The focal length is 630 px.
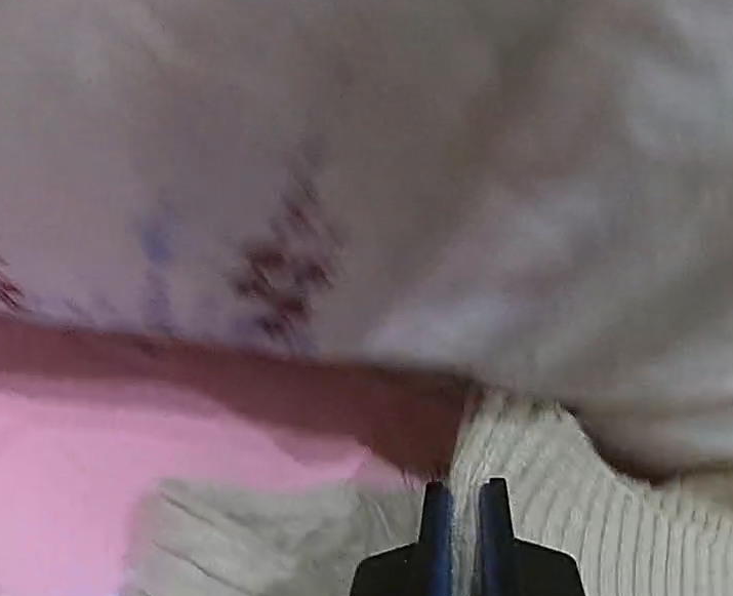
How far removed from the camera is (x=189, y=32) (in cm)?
8.1

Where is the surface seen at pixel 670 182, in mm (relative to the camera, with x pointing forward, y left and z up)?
(91, -47, 19)

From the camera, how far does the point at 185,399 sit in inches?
6.44

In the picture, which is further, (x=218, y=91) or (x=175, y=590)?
(x=175, y=590)

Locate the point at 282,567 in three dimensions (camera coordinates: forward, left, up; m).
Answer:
(0.130, 0.020, -0.059)

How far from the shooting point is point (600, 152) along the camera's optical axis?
0.292 feet

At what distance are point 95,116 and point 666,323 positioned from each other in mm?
113

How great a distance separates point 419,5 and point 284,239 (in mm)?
51

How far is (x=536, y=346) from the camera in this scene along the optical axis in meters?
0.125

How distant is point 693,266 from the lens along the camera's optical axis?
0.347 ft

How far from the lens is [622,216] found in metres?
0.097

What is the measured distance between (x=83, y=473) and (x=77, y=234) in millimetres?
66

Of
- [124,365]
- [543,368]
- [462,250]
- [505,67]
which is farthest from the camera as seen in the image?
[124,365]

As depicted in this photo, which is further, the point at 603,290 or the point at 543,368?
the point at 543,368

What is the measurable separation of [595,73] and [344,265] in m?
0.059

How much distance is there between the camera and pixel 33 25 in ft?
0.256

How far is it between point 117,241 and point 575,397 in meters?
0.108

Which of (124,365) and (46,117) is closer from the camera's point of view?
(46,117)

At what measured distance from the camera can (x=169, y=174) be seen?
0.100m

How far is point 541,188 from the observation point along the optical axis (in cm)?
9.6

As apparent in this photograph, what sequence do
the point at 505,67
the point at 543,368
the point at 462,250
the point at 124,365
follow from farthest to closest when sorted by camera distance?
the point at 124,365 → the point at 543,368 → the point at 462,250 → the point at 505,67

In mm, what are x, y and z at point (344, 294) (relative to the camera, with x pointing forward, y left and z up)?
(128, 4, 1)

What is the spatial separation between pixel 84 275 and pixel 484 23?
9.2 centimetres
